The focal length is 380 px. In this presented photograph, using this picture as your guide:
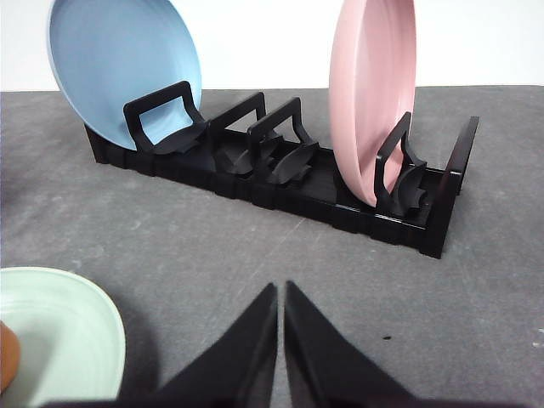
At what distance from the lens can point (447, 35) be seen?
637 millimetres

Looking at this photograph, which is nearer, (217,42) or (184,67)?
(184,67)

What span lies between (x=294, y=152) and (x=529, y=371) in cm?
28.1

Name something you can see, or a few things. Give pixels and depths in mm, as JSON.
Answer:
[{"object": "rack", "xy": [281, 175], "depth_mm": 391}]

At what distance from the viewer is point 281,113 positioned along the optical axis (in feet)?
1.30

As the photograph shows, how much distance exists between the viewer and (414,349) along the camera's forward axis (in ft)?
0.79

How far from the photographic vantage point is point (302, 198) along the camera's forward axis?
1.159 feet

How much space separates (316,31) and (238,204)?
1.332ft

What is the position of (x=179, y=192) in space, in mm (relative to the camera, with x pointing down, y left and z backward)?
(-11, 105, -406)

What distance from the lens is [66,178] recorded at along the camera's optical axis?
17.24 inches

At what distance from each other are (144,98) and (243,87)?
1.000 feet

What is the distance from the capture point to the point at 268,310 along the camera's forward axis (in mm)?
104

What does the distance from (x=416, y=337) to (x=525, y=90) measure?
58.8cm

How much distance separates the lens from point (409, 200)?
35.1cm

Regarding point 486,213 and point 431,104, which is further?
point 431,104

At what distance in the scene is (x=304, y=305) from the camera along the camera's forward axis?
0.351 ft

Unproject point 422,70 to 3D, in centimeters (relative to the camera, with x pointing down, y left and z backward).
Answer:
(-22.9, -24.7, -67.1)

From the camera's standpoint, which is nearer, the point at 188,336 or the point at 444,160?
the point at 188,336
